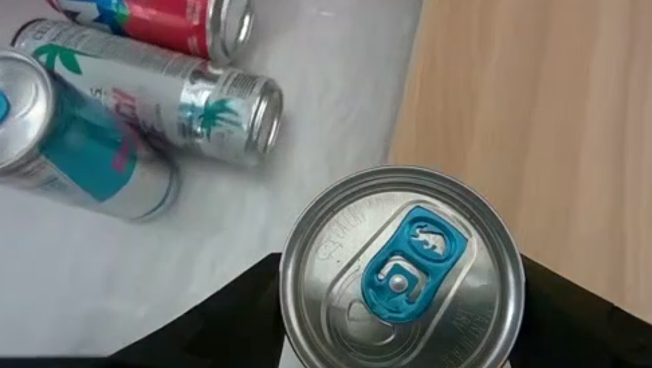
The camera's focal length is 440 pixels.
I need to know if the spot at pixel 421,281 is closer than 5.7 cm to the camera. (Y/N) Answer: N
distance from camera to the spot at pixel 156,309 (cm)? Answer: about 28.4 cm
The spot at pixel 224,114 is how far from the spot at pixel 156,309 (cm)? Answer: about 13.6 cm
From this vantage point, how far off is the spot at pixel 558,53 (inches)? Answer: about 10.5 in
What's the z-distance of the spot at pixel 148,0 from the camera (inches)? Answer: about 10.4 in
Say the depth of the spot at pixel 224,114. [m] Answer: about 0.257 m
